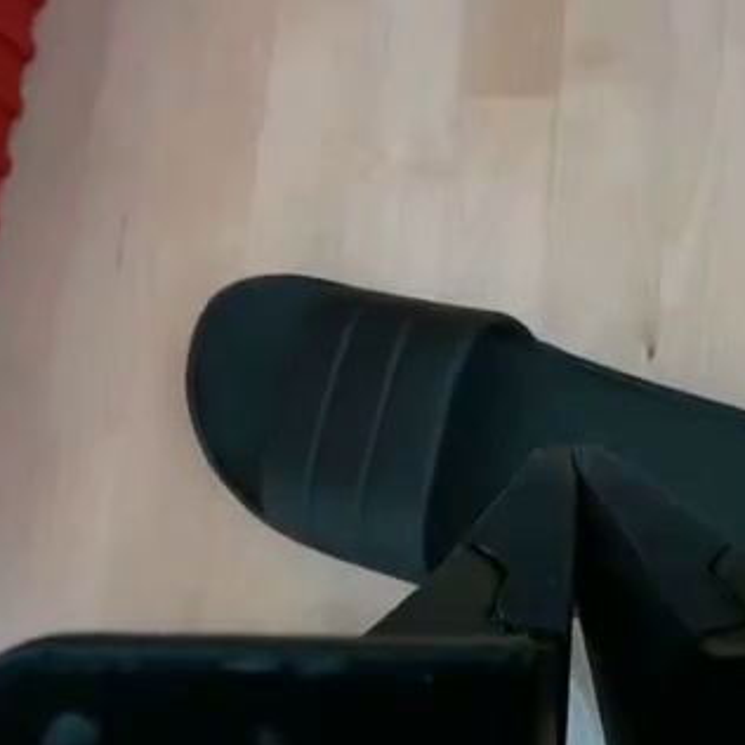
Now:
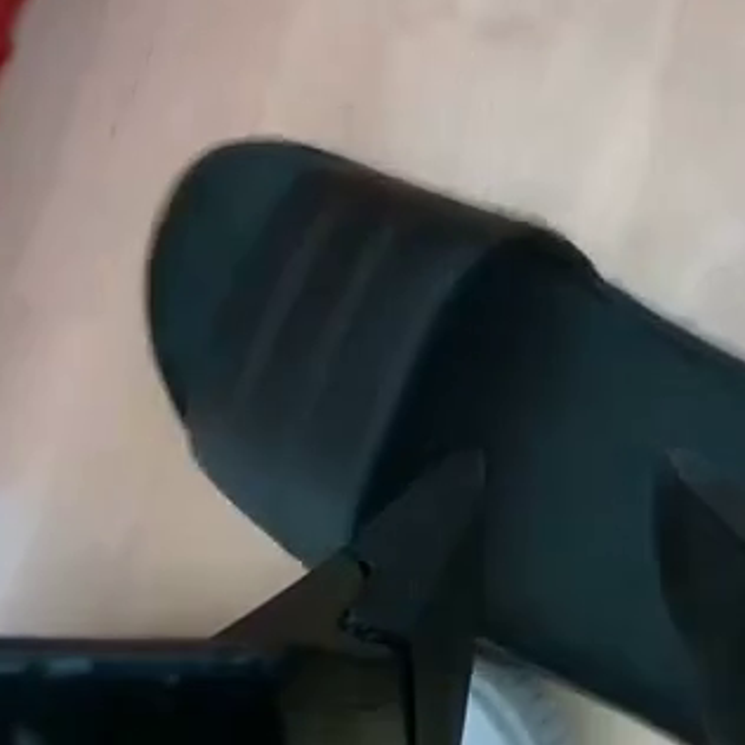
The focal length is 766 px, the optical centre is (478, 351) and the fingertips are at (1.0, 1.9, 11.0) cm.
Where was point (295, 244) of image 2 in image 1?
[332, 351]
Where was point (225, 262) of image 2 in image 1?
[259, 373]
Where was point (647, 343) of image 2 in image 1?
[576, 376]
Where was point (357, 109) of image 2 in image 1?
[326, 238]
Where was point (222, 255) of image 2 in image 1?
[255, 368]
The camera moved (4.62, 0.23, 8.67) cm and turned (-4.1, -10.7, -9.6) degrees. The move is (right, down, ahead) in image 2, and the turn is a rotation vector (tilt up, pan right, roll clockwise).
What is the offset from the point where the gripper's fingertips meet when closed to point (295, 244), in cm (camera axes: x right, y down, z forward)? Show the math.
Match in image 1: (332, 351)
Lens distortion: small
Without the rotation = (332, 351) rotated by (4.1, 10.7, 9.6) degrees = (483, 285)
Disparity in x = 483 - 295 = 188 px
Pixels from centre = 483 - 478 = 5 px
Depth = (focal length × move right - pixels from centre × move ahead) / disparity = (766 × 4.62 - 5 × 8.67) / 188 = (3538.92 - 43.35) / 188 = 3495.57 / 188 = 18.6 cm
Right of the camera = (x - centre x) × depth / focal length = (295 - 478) × 18.6 / 766 = -4.4 cm
Down from the camera = (y - centre y) × depth / focal length = (244 - 351) × 18.6 / 766 = -2.6 cm
From the fingertips = (right, down, depth) - fingertips = (-4.4, -2.6, 18.6) - (1.0, 1.9, 11.0) = (-5.4, -4.5, 7.6) cm
Is that point where the fingertips would close? no
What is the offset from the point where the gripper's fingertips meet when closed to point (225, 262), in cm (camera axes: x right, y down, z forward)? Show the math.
Match in image 1: (259, 373)
Lens distortion: small
Without the rotation = (259, 373) rotated by (4.1, 10.7, 9.6) degrees = (411, 295)
Disparity in x = 411 - 225 = 186 px
Pixels from centre = 411 - 478 = -67 px
Depth = (focal length × move right - pixels from centre × move ahead) / disparity = (766 × 4.62 - (-67) × 8.67) / 186 = (3538.92 - (-580.89)) / 186 = 4119.81 / 186 = 22.1 cm
Right of the camera = (x - centre x) × depth / focal length = (225 - 478) × 22.1 / 766 = -7.3 cm
Down from the camera = (y - centre y) × depth / focal length = (262 - 351) × 22.1 / 766 = -2.6 cm
From the fingertips = (right, down, depth) - fingertips = (-7.3, -2.6, 22.1) - (1.0, 1.9, 11.0) = (-8.3, -4.5, 11.1) cm
Is that point where the fingertips would close? no
